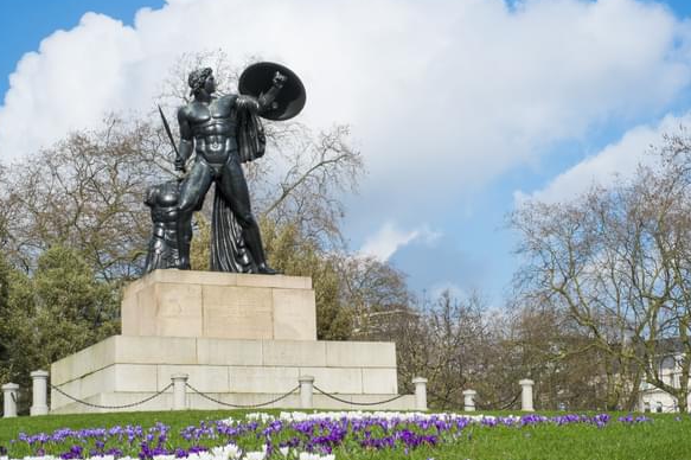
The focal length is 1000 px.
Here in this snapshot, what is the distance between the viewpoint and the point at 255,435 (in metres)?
11.0

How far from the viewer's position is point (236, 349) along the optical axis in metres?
20.2

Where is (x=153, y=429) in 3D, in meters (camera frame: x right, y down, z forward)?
(-2.33, 2.42, 12.17)

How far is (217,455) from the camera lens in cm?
733

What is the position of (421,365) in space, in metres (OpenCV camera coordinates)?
(3.21, 5.74, 42.42)

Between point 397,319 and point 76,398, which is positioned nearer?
point 76,398

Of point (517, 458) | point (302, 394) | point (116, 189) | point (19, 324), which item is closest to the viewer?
point (517, 458)

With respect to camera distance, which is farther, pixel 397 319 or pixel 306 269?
pixel 397 319

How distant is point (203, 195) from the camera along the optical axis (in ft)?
69.4

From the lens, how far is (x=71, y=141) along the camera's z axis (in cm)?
4151

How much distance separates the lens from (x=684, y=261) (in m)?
33.3

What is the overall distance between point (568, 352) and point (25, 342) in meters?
18.8

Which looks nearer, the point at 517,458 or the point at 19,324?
the point at 517,458

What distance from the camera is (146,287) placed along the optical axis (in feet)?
67.9

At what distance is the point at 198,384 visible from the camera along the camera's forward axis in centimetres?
1966

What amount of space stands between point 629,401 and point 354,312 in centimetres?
1086

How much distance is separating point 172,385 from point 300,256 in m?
16.2

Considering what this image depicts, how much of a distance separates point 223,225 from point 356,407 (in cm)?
485

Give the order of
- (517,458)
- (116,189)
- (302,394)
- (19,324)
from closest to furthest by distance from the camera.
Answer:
(517,458), (302,394), (19,324), (116,189)

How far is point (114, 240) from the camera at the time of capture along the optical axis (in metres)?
40.1

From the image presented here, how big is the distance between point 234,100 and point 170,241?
3.31 metres

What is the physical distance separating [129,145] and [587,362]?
65.6 ft

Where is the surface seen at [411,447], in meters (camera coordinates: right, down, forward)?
(0.59, 1.94, 8.92)
